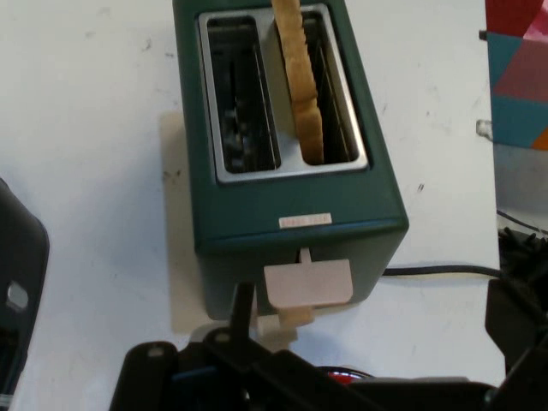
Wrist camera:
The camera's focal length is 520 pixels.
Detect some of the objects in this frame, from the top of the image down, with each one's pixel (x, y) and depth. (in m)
- bread slice: [302, 86]; 0.298 m
- green toaster: [256, 202]; 0.306 m

